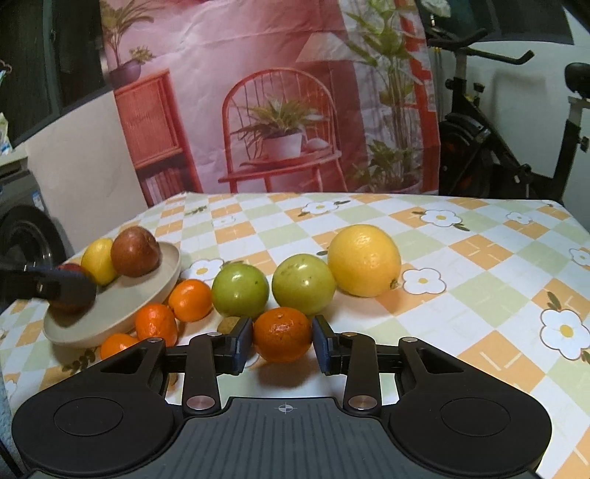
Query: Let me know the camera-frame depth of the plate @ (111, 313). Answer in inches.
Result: 10.0 inches.
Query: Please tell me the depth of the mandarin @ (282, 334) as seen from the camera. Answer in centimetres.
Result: 13.7 centimetres.
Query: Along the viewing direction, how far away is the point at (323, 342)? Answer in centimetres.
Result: 10.8 centimetres.
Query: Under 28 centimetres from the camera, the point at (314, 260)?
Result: Yes.
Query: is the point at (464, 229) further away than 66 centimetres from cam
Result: No.
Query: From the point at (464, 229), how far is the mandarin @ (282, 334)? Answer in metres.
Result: 0.261 metres.
